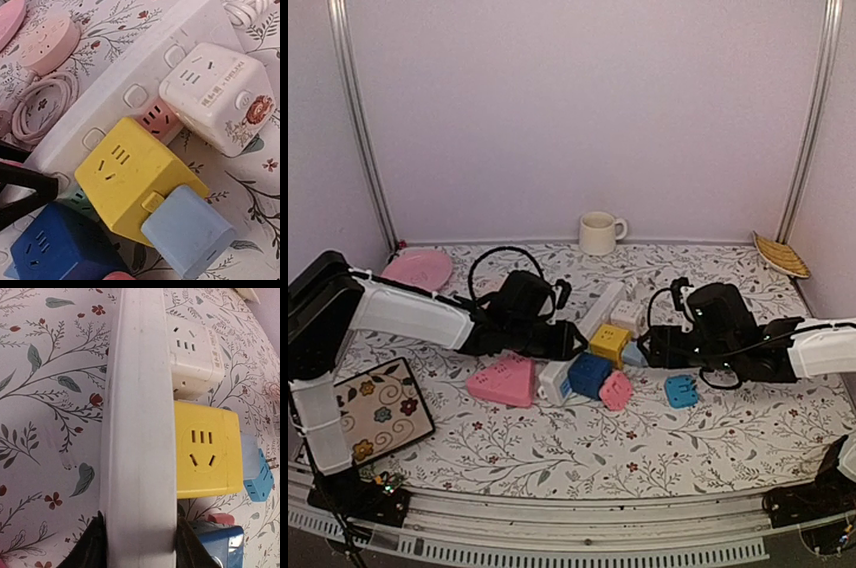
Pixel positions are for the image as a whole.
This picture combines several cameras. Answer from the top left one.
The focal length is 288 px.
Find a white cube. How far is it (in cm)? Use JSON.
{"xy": [216, 94], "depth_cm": 16.9}
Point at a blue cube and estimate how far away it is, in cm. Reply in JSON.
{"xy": [56, 255], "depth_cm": 16.4}
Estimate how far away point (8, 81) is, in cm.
41.4
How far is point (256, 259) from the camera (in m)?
0.187
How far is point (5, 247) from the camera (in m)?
0.193
